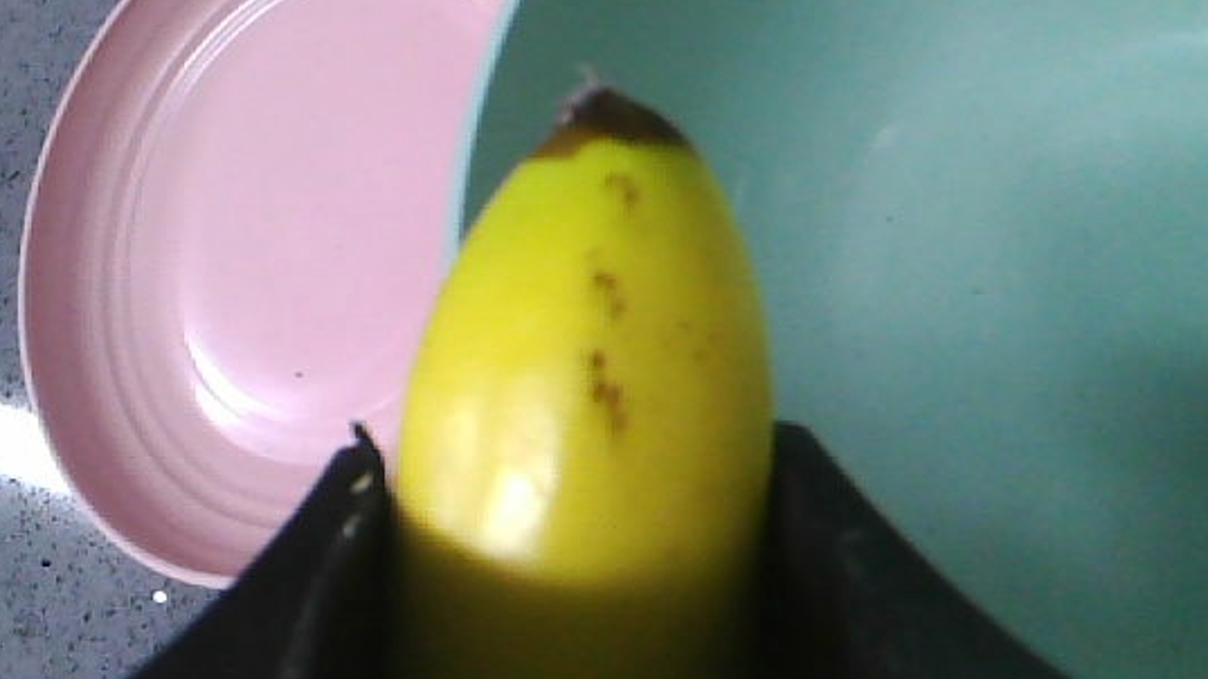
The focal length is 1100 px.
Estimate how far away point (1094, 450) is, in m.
0.201
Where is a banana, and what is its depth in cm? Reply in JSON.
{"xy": [583, 459], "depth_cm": 8.7}
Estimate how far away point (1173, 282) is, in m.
0.201
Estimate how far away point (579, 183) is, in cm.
9.8
